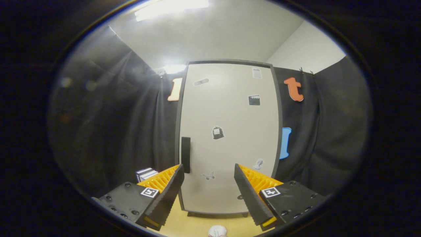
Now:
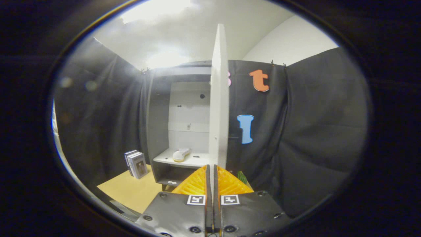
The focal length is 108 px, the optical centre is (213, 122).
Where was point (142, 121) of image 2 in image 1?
[159, 132]
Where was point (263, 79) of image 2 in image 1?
[298, 87]
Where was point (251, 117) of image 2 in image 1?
[289, 130]
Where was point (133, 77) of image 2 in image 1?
[148, 80]
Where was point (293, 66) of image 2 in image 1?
[319, 74]
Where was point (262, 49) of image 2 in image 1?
[283, 57]
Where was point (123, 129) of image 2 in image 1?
[136, 140]
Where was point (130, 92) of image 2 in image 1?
[144, 97]
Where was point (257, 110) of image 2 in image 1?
[294, 121]
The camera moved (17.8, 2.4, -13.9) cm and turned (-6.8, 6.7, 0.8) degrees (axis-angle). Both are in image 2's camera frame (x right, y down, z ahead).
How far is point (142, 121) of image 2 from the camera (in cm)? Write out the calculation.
Same point in image 1: (159, 132)
Lens distortion: too large to triangulate
Estimated depth: about 101.6 cm
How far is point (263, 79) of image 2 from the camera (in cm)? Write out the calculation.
Same point in image 1: (298, 87)
Lens distortion: too large to triangulate
Estimated depth: about 85.9 cm
